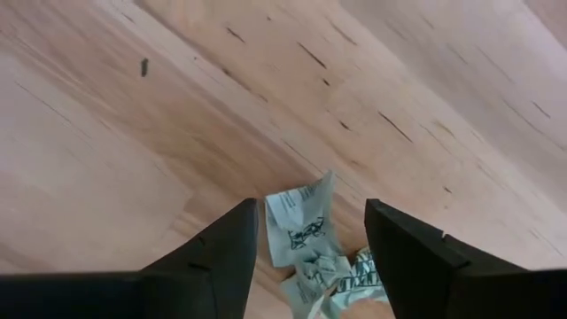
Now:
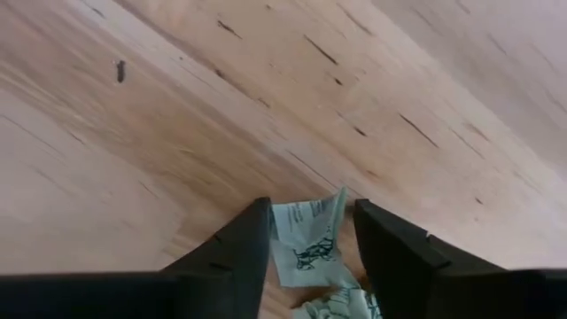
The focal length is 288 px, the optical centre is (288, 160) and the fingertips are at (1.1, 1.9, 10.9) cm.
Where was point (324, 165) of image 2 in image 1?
[313, 153]
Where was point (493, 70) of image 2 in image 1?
[456, 76]
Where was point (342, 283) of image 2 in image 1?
[329, 254]
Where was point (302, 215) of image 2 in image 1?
[294, 201]
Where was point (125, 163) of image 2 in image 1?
[142, 146]
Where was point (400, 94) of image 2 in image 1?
[379, 94]
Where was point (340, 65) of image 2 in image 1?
[328, 68]
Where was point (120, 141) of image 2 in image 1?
[139, 127]
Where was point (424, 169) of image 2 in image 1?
[399, 160]
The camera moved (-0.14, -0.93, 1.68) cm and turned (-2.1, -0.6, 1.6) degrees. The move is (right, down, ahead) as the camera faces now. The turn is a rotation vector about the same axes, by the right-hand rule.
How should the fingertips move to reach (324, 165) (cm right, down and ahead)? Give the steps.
Match in image 1: (313, 153)
Lens distortion: small
Without the rotation = (313, 153) rotated by (2.1, 0.6, -1.6) degrees = (316, 142)
Parallax in y = 142 - 165 = -23 px
Pixels from centre = 142 - 160 = -18 px
Depth = (focal length * move down - pixels from centre * move ahead) / parallax = (288 * (-0.93) - (-18) * 1.68) / (-23) = (-267.84 - (-30.24)) / (-23) = -237.6 / (-23) = 10.3 cm
Right of the camera = (x - centre x) * depth / focal length = (324 - 288) * 10.3 / 288 = 1.3 cm
Down from the camera = (y - centre y) * depth / focal length = (165 - 160) * 10.3 / 288 = 0.2 cm
Offset = (right, down, depth) - fingertips = (1.3, 0.2, 10.3) - (1.1, 1.9, 10.9) = (0.2, -1.7, -0.6) cm
Between the fingers? maybe
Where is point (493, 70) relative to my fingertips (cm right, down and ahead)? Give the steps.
Match in image 1: (456, 76)
Lens distortion: small
Without the rotation = (456, 76) rotated by (2.1, 0.6, -1.6) degrees = (459, 59)
Parallax in x = 459 - 493 = -34 px
Pixels from centre = 459 - 288 = 171 px
Depth = (focal length * move right - pixels from centre * move ahead) / parallax = (288 * (-0.14) - 171 * 1.68) / (-34) = (-40.32 - 287.28) / (-34) = -327.6 / (-34) = 9.6 cm
Right of the camera = (x - centre x) * depth / focal length = (493 - 288) * 9.6 / 288 = 6.8 cm
Down from the camera = (y - centre y) * depth / focal length = (70 - 160) * 9.6 / 288 = -3.0 cm
Offset = (right, down, depth) - fingertips = (6.8, -3.0, 9.6) - (1.1, 1.9, 10.9) = (5.7, -4.9, -1.3) cm
Between the fingers? no
